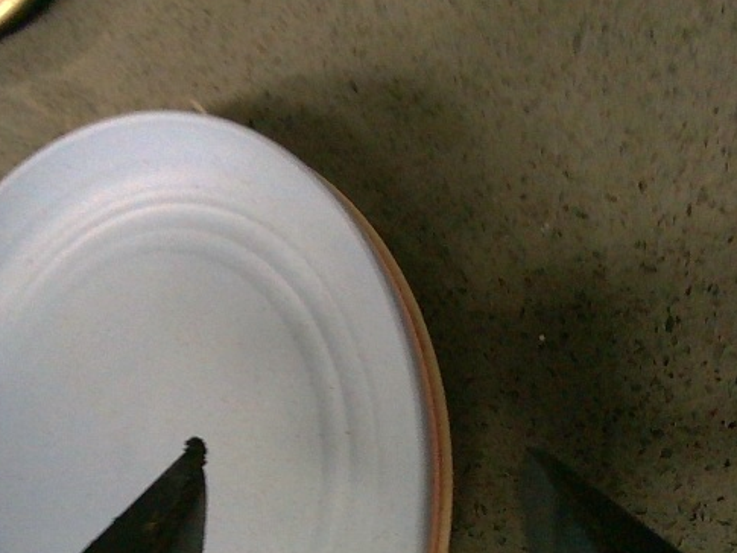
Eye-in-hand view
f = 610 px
The gap from the gripper tips to the blue plate @ (125, 400) is around 13.0 centimeters.
